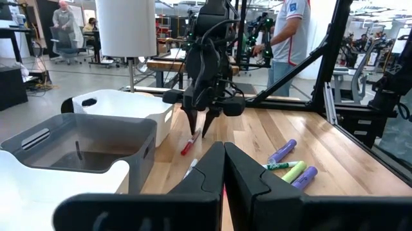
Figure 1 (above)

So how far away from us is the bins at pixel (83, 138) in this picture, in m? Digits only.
0.43
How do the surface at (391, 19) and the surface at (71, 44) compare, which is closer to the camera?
surface at (391, 19)
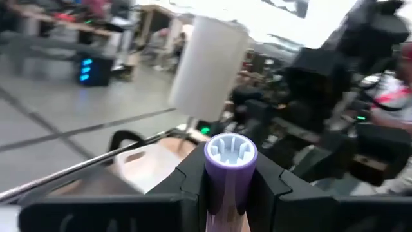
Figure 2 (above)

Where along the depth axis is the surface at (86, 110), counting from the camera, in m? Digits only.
2.47
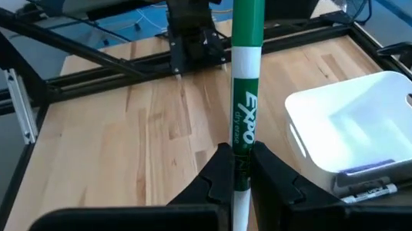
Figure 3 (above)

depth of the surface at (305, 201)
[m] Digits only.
0.06
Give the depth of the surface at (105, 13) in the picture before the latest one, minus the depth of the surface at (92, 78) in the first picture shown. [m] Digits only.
-0.67
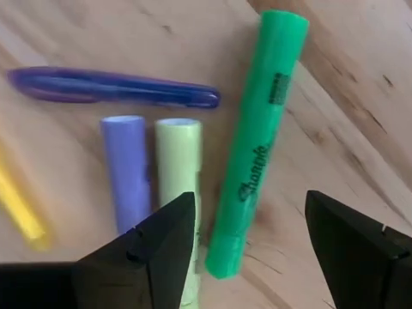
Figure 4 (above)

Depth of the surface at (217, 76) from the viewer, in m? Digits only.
0.12
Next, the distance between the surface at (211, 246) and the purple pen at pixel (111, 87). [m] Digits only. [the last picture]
0.09
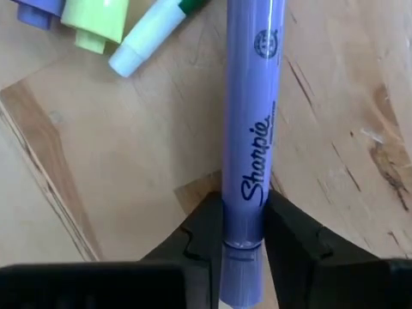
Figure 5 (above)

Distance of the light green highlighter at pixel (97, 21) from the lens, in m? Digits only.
0.08
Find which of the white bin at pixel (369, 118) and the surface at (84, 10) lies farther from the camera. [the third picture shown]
surface at (84, 10)
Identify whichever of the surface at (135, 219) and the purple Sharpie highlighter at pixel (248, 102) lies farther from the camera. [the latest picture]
surface at (135, 219)
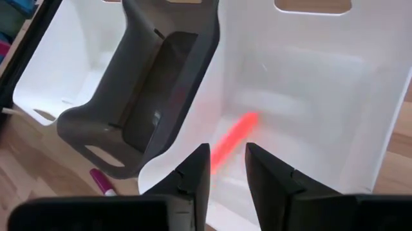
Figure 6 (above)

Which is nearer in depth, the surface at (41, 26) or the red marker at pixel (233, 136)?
red marker at pixel (233, 136)
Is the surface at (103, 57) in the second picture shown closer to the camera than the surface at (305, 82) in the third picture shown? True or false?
false
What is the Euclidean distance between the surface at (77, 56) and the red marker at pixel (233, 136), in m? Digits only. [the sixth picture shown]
0.31
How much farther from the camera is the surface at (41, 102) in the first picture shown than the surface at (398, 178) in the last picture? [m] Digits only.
2.77
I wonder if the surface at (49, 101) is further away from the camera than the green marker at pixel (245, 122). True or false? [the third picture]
true
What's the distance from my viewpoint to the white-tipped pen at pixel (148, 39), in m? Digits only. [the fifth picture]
0.08
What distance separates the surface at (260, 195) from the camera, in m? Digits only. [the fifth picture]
0.08
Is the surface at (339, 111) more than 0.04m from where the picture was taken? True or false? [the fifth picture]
true
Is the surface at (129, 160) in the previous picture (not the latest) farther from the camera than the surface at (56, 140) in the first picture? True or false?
false
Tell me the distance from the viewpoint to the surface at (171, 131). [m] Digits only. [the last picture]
0.17
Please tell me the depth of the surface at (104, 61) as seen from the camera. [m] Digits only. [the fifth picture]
0.09
